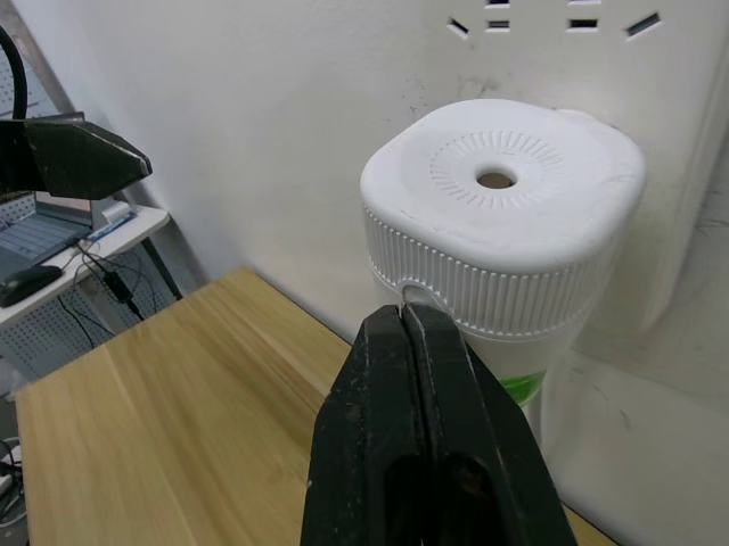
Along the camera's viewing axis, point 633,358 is 183 millimeters out.
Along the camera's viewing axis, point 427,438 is 61 millimeters out.
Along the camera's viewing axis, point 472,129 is 113 millimeters out.
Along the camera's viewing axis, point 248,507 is 334 millimeters out.
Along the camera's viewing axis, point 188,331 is 544 millimeters out.
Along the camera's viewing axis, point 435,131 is 115 millimeters out.
